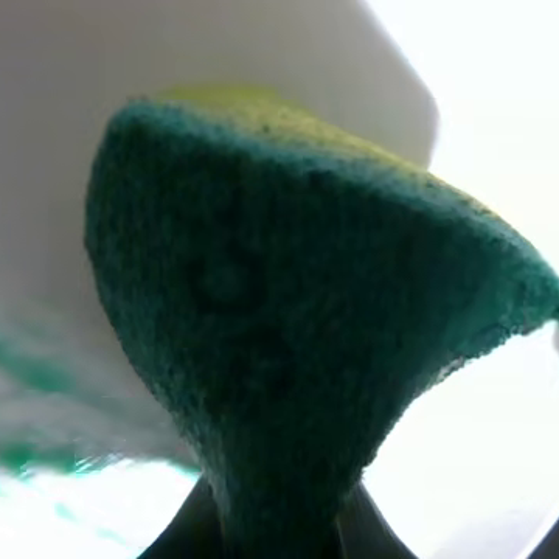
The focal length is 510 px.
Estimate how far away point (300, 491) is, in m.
0.065
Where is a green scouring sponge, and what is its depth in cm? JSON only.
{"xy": [311, 278], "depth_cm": 6.3}
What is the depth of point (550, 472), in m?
0.142
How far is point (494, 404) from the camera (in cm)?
13.0
